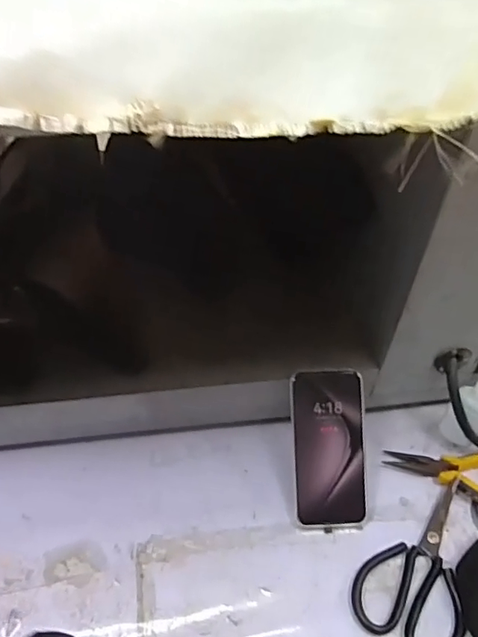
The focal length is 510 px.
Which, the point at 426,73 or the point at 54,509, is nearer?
the point at 426,73

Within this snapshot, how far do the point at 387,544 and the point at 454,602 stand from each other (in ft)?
0.260

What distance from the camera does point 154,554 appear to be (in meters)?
0.485

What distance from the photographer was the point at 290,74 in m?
0.280

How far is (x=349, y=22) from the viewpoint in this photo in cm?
28.1

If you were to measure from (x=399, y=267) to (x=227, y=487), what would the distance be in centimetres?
28.8

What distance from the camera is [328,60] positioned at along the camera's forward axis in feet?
0.921

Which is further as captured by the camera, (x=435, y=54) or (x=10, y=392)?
(x=10, y=392)

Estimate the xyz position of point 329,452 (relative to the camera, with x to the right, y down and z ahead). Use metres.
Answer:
(0.095, 0.144, 0.516)

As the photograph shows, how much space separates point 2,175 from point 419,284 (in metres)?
0.581

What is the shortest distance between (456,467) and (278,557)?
0.227 metres

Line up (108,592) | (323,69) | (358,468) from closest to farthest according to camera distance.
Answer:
(323,69)
(108,592)
(358,468)

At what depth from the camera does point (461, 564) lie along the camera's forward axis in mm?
468

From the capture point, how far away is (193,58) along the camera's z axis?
27.5 centimetres

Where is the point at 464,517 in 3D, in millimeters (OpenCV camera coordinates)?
(243, 217, 519)

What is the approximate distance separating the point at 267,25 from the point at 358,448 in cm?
38.7

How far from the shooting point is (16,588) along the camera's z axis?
45.8 centimetres

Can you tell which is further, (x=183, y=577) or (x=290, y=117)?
(x=183, y=577)

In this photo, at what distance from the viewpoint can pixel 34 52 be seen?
26.6cm

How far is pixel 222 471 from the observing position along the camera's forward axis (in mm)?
554

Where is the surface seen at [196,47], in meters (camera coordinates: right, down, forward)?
(-0.021, -0.128, 0.275)

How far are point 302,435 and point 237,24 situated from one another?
367mm

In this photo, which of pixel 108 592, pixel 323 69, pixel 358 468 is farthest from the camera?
pixel 358 468
